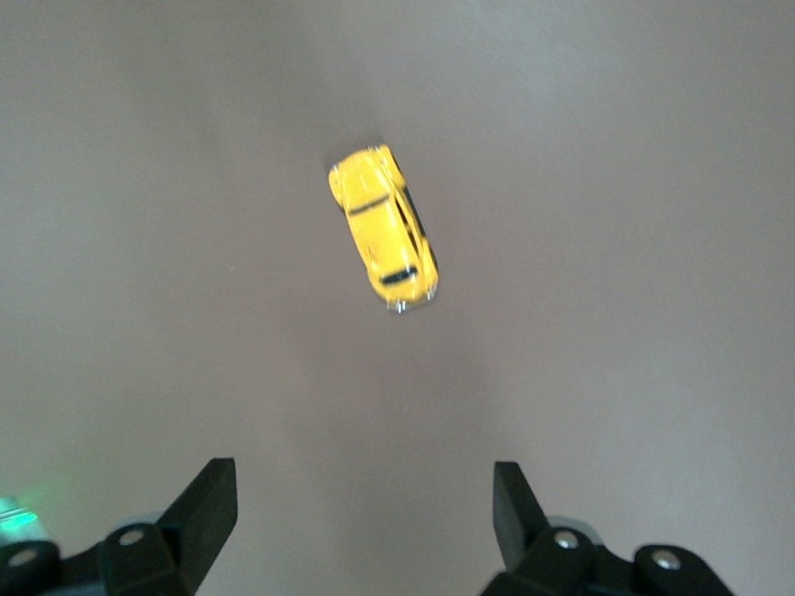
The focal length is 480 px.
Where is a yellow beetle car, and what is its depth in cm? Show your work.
Location: (368, 185)
Edge pixels: (356, 242), (416, 216)
Apparent span = √((416 − 356)² + (242 − 216)²) = 65 px
Actual span ≈ 4.3 cm
Depth = focal length × actual span ÷ apparent span = 480 × 4.3 ÷ 65 = 31.8 cm
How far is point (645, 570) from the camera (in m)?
0.096
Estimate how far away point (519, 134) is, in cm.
30.3
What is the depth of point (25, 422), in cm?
41.2
